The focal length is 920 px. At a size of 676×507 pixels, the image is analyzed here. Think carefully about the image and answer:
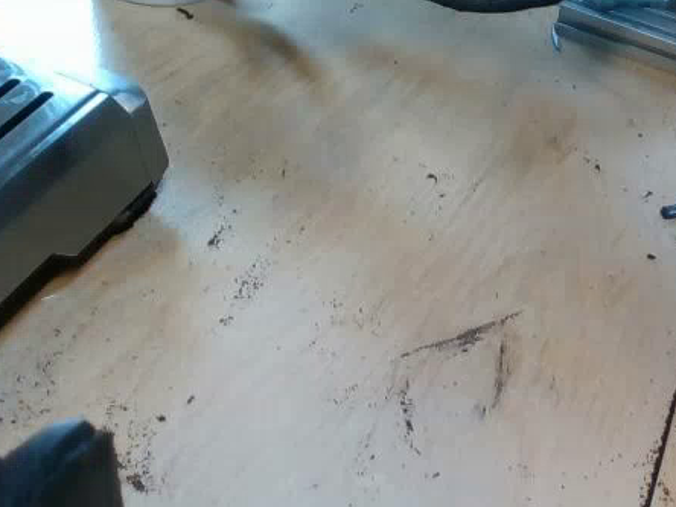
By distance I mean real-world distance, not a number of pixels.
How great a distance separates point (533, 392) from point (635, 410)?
4.3 cm

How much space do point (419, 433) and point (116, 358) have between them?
12.1cm

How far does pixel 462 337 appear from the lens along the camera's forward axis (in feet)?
1.297

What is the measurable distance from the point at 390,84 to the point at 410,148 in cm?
5.8

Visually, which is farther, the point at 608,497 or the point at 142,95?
the point at 142,95

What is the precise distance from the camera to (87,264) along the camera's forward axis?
0.398 m

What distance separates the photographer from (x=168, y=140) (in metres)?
0.466

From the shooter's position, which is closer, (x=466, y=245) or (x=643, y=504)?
(x=643, y=504)

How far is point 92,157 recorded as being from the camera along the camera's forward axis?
0.380 m

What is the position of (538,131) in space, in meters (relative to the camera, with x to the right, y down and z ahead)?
(0.112, -0.069, 0.515)

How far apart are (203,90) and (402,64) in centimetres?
12.1

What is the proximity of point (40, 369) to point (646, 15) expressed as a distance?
1.436ft

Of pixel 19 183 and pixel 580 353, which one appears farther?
pixel 580 353

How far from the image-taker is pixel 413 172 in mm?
474

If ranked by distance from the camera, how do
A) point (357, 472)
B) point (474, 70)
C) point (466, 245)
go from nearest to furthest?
point (357, 472) → point (466, 245) → point (474, 70)

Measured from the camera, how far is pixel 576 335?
1.327ft

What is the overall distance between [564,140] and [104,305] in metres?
0.269

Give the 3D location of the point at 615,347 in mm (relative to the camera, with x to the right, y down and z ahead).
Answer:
(123, 42, 402)

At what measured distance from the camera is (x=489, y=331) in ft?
1.311

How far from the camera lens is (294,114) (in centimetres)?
49.7

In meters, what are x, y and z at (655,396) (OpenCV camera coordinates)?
(0.135, 0.061, 0.384)

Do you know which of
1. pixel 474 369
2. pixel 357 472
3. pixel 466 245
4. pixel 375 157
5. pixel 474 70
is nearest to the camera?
pixel 357 472

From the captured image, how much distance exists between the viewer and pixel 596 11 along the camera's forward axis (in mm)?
591
